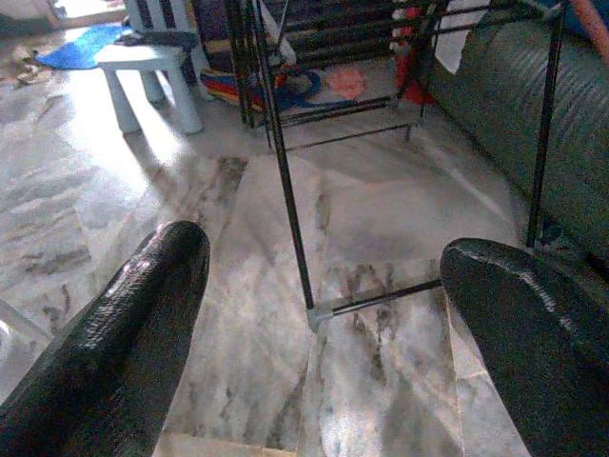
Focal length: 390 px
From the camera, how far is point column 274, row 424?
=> approx. 740mm
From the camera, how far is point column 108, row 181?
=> approx. 1184mm
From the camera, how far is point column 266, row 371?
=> approx. 805mm
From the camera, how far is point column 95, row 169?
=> approx. 1220mm
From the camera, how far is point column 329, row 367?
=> approx. 809mm
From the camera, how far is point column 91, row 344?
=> approx. 58mm
